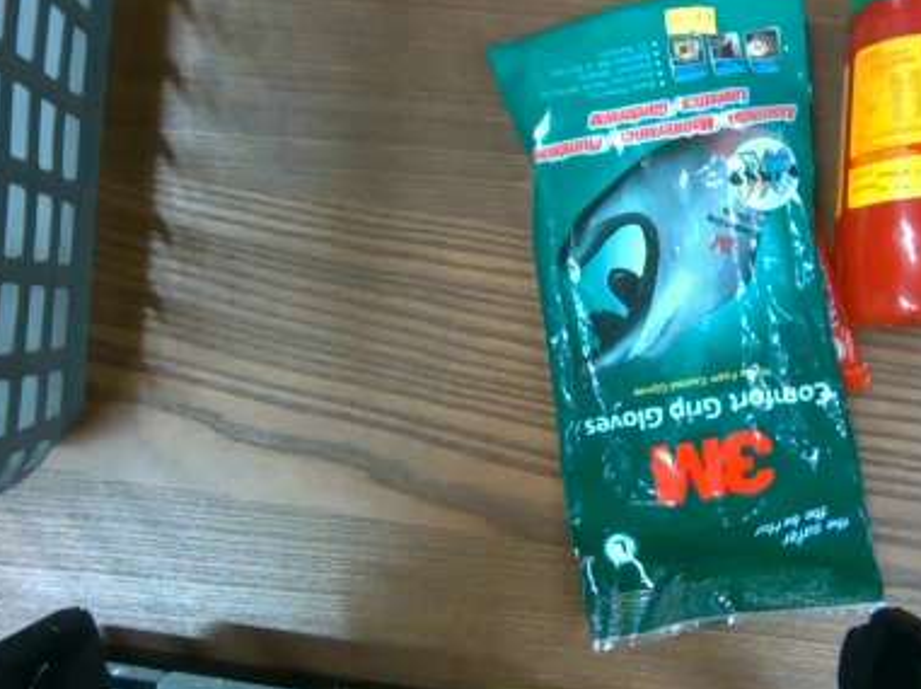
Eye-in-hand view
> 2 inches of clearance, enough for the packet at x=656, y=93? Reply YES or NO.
NO
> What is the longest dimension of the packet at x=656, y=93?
11.1 inches
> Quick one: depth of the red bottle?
12.7 inches
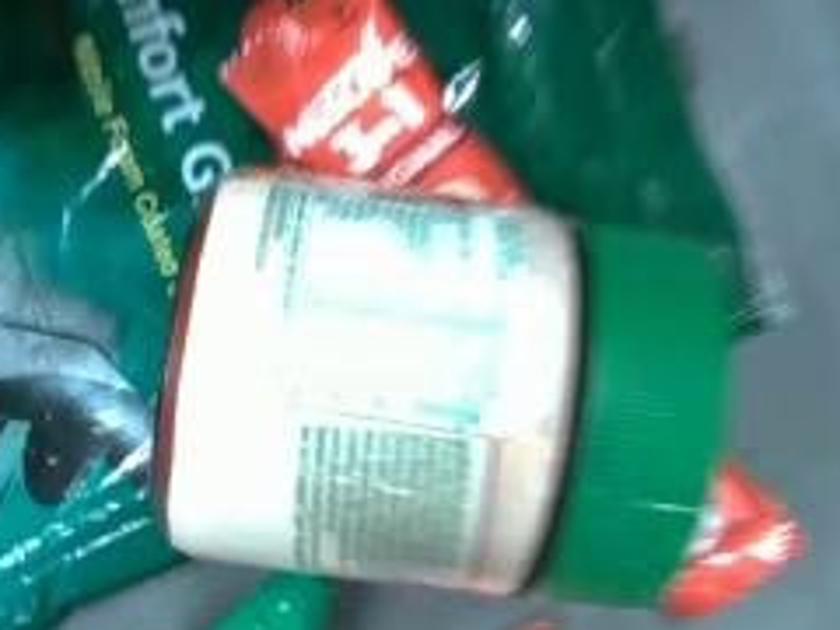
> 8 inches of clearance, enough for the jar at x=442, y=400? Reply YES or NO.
YES
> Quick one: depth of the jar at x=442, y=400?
6.6 inches
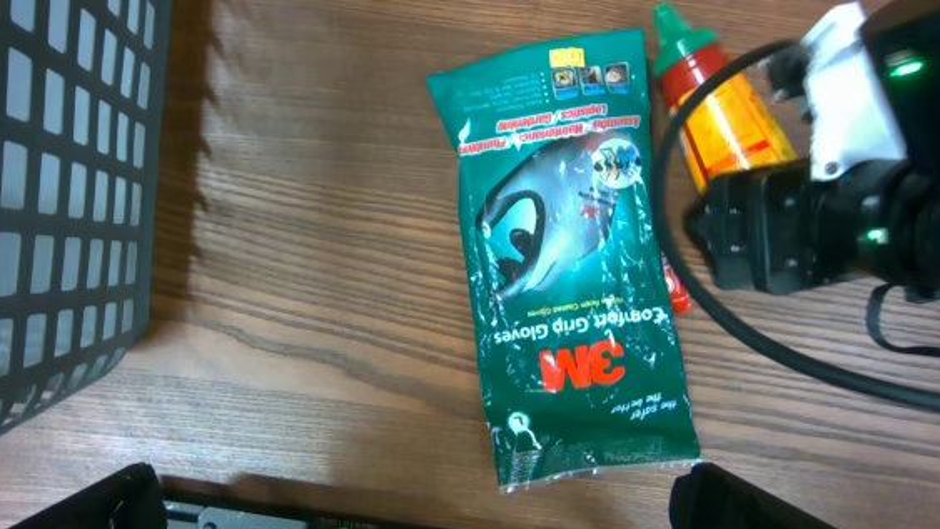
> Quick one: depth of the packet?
13.4 inches
